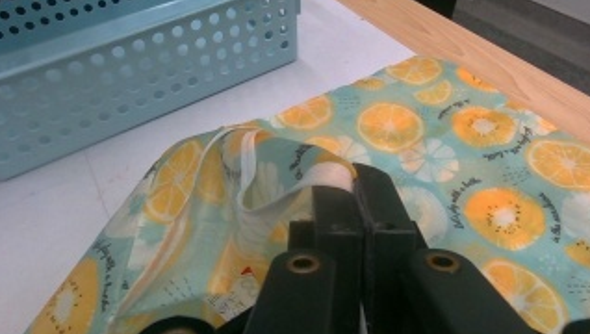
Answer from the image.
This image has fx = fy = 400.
**Depth-wise, the surface at x=518, y=273 or the perforated basket located at x=104, y=56: which comes first?**
the surface at x=518, y=273

**Estimate the true distance between the perforated basket located at x=104, y=56 and the orange-print cloth bag located at x=475, y=167. Give it in millimetres.**
approx. 270 mm

**How far back from the lens is the surface at x=36, y=8 (millimetres)?**
approx. 421 mm

